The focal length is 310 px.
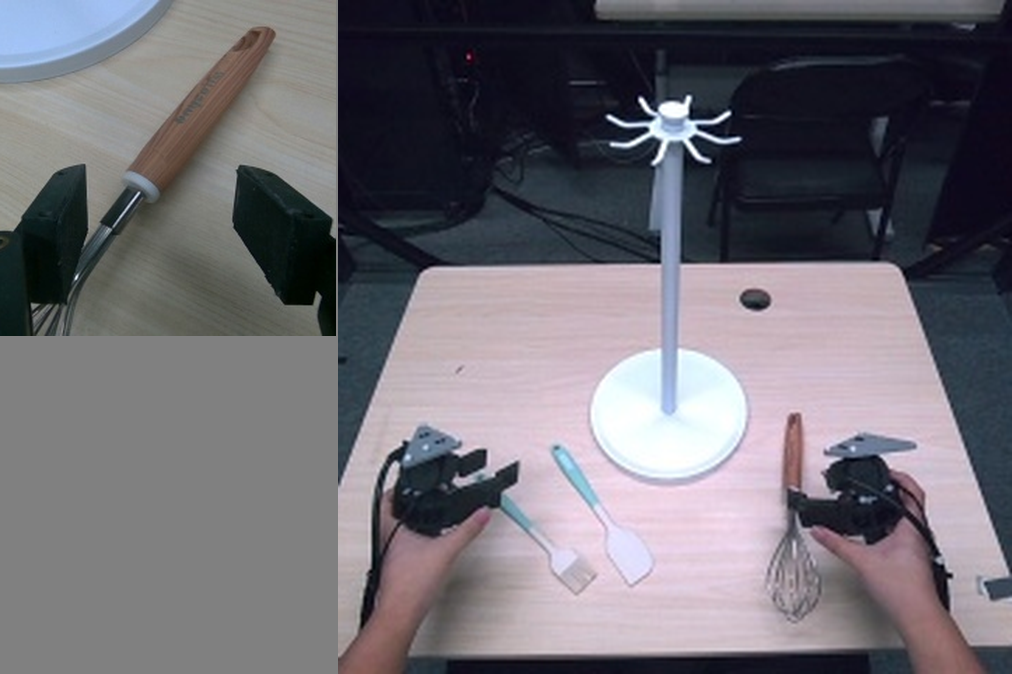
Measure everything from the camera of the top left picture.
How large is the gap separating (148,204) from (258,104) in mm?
82

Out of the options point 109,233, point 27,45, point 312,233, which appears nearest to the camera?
point 312,233

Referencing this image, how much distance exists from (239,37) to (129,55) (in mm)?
69

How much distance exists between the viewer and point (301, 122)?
16.7 centimetres

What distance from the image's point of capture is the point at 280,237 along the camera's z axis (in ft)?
0.256

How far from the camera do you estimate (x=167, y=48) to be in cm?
18.8

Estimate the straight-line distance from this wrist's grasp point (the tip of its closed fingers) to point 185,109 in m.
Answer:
0.047

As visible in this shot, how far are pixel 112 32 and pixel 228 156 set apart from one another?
0.099 m

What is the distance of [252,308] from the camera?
13.0 cm

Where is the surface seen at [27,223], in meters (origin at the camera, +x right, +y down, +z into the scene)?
(-0.032, 0.013, 0.066)

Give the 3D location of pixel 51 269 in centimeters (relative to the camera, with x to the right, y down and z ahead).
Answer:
(-2.7, 2.4, 6.9)

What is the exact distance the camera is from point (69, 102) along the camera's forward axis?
171 mm

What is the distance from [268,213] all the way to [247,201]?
12mm

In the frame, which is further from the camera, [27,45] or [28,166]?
[27,45]

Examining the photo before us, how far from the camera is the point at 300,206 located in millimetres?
77

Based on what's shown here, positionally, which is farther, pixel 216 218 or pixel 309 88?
pixel 309 88

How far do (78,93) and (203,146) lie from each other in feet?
0.258

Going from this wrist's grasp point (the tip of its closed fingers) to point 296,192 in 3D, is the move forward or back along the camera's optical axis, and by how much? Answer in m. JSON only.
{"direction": "back", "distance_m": 0.028}

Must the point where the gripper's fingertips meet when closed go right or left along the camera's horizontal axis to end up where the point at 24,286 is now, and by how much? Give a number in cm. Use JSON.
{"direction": "left", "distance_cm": 2.2}

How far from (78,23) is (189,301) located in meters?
0.168

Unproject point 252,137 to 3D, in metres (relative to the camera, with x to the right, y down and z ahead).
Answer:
(0.043, -0.016, 0.163)

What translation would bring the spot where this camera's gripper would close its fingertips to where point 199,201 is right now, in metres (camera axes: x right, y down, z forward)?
(0.018, 0.009, 0.036)

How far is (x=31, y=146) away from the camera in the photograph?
6.27 inches

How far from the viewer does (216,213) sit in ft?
0.478

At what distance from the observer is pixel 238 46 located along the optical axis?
0.171 metres

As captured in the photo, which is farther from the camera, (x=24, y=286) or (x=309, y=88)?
(x=309, y=88)

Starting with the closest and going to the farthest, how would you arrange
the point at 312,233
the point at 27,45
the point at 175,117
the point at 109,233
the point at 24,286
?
the point at 24,286
the point at 312,233
the point at 109,233
the point at 175,117
the point at 27,45
